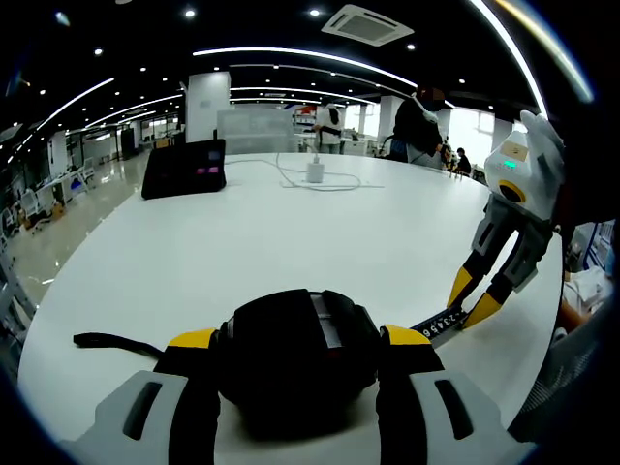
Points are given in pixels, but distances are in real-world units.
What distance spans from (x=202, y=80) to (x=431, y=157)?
4.58m

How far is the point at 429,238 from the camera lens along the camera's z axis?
1.076 feet

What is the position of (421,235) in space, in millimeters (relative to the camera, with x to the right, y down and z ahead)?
(214, 2, 333)

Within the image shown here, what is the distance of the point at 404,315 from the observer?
18.3 centimetres

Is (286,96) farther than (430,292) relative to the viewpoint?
Yes

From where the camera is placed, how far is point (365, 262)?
0.851 feet

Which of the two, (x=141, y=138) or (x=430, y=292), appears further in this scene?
(x=141, y=138)

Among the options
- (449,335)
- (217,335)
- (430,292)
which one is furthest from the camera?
(430,292)

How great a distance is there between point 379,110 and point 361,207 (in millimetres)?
6220

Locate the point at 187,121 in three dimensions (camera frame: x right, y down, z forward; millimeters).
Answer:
(-2541, -2451, 3398)

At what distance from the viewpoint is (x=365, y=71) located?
11.596ft

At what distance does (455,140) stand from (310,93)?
4.35m

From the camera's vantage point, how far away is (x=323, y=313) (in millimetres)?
84

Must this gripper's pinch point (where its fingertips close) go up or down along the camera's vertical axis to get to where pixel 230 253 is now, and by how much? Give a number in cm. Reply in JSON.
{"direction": "up", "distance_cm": 3.4}

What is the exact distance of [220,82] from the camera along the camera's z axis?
326.4 centimetres

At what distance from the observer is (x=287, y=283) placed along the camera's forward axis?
0.22 m

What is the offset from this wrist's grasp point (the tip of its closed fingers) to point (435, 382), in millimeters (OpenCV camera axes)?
(43, -6, -68)

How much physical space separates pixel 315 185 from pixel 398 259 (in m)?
0.33

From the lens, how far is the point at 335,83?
15.658 feet

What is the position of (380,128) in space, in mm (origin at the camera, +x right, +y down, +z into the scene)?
(2220, -3154, 5188)

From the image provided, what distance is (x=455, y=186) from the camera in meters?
0.85

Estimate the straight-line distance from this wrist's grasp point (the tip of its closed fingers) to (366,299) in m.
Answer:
0.11

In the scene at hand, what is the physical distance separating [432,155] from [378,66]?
11.588 ft

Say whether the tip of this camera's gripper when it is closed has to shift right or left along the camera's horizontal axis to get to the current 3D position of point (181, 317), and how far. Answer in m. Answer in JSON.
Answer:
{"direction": "left", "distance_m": 0.122}

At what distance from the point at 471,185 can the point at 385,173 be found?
2.712 feet

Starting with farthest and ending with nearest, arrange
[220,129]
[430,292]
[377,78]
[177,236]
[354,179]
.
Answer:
1. [377,78]
2. [220,129]
3. [354,179]
4. [177,236]
5. [430,292]
